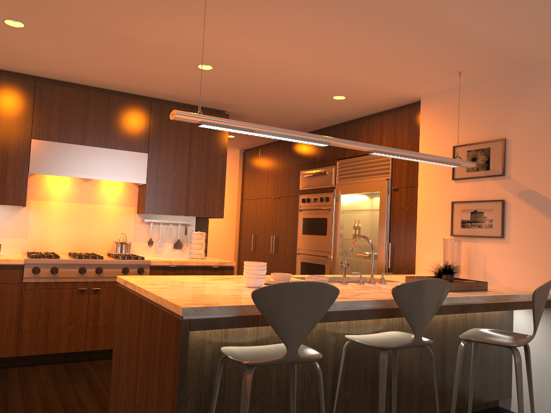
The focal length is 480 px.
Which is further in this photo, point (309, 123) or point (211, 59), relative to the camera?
point (309, 123)

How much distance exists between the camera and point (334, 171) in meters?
5.71

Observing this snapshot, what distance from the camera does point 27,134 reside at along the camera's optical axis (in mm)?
4378

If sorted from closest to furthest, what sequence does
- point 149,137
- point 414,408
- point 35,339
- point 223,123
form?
point 223,123
point 414,408
point 35,339
point 149,137

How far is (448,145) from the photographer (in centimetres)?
423

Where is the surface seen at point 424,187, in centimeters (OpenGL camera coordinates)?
(138, 17, -444)

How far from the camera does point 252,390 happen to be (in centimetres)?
248

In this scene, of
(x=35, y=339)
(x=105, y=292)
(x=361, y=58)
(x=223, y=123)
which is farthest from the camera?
(x=105, y=292)

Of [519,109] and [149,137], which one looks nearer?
[519,109]

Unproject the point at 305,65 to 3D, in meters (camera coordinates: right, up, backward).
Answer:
(0.24, 1.13, -3.82)

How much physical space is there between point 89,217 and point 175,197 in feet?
2.93

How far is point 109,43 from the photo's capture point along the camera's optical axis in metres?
3.56

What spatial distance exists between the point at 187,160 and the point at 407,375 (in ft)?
10.4

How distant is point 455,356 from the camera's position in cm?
326

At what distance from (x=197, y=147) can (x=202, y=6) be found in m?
2.41

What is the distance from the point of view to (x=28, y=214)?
4.64 metres

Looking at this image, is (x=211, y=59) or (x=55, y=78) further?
(x=55, y=78)

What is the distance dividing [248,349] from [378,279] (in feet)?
5.91

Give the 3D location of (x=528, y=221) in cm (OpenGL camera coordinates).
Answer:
(188, -11, -354)

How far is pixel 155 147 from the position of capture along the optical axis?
4.97m

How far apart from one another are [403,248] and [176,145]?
2.57 metres

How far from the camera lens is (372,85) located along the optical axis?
13.9 ft

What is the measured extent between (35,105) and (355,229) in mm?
3456
